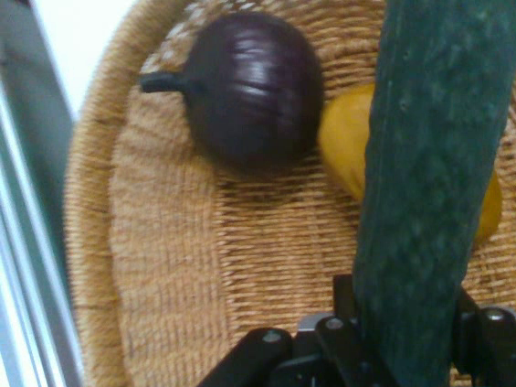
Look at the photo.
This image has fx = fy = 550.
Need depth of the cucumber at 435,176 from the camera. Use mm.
128 mm from the camera.
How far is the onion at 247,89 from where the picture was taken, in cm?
That's 24.9 cm.
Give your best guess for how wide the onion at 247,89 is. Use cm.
Around 7.1 cm, I'd say.
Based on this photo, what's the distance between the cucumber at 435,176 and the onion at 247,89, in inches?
Close to 5.5 in.
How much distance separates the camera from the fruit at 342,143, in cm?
The camera is 24.2 cm from the fruit at 342,143.
